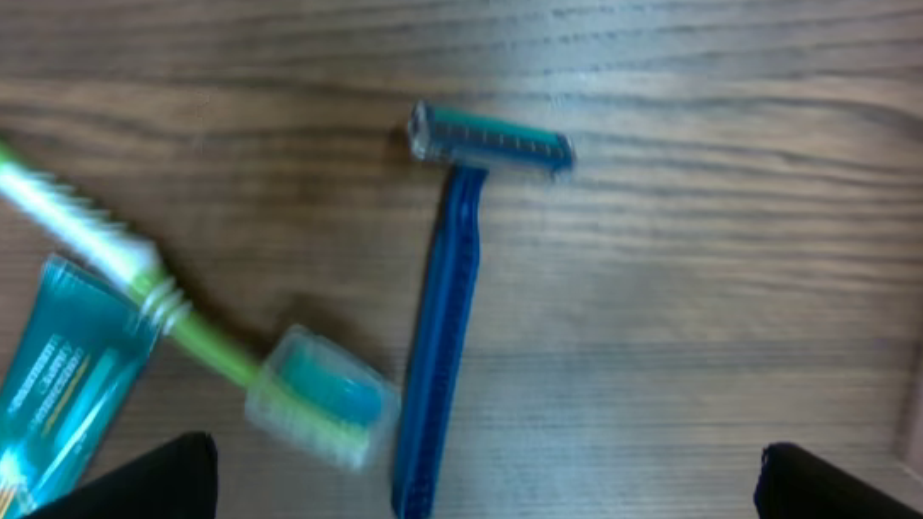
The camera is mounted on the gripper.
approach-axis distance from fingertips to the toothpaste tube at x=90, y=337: 4.3 cm
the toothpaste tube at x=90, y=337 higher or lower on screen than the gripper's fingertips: higher
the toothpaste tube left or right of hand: left
